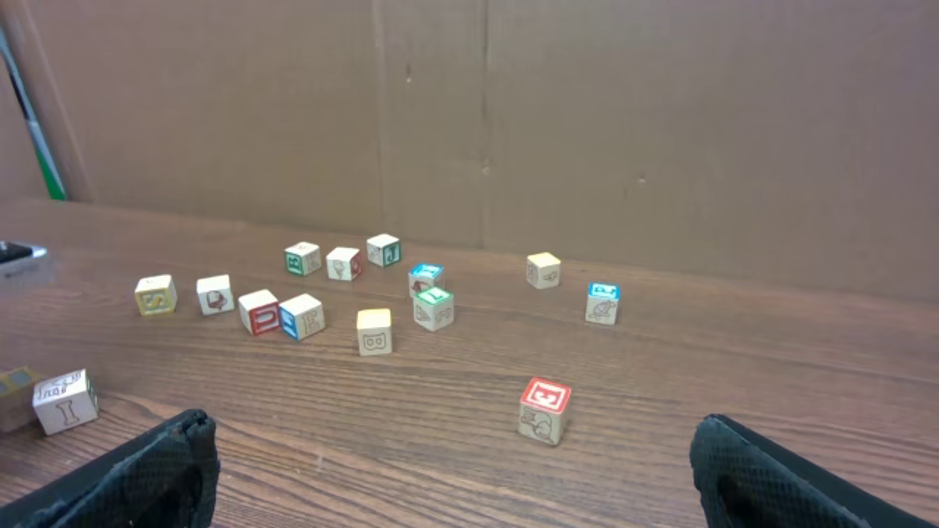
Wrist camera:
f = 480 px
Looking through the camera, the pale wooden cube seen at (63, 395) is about 33.9 centimetres away.
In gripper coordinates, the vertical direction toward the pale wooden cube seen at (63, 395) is down.
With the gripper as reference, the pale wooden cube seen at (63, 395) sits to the left.
